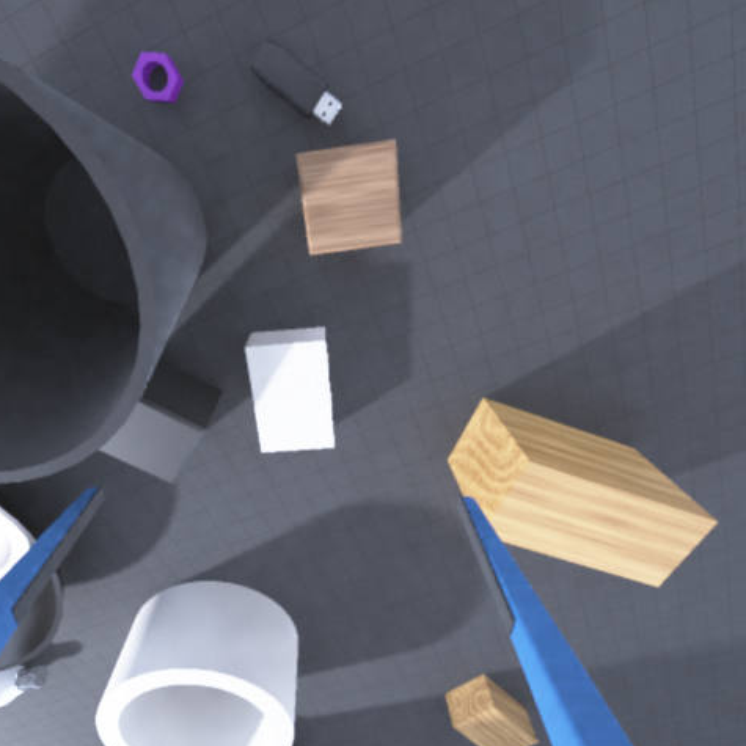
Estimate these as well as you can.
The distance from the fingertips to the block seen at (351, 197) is 9.2cm.
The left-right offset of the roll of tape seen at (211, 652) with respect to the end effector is 4.0cm left.
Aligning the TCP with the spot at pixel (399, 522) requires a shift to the right.
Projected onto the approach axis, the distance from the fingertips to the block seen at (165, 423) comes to 4.4cm.
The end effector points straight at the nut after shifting 4.7cm left and 11.2cm up.
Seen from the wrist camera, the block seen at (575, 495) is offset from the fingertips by 10.2cm right.
